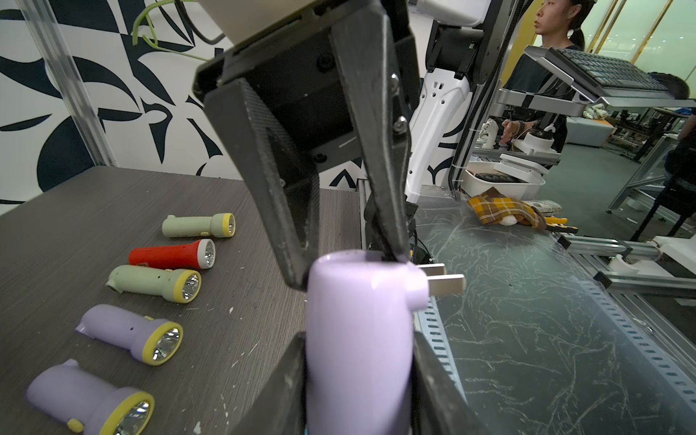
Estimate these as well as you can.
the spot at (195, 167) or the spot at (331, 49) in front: the spot at (331, 49)
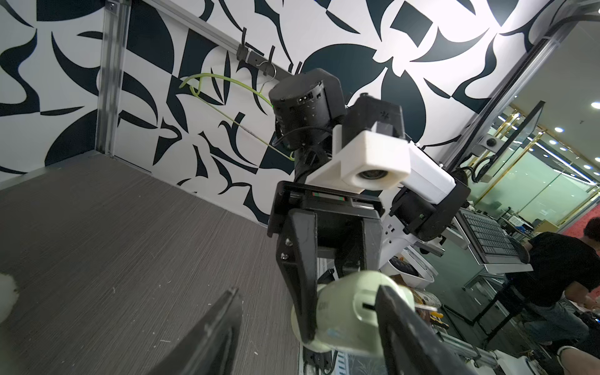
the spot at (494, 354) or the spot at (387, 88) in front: the spot at (387, 88)
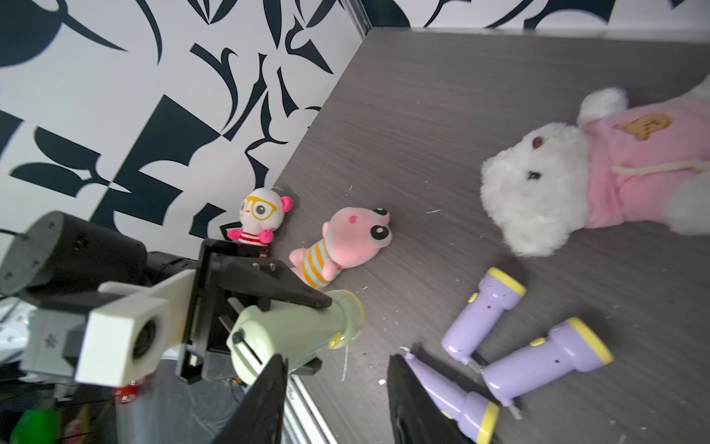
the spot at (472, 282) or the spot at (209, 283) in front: the spot at (209, 283)
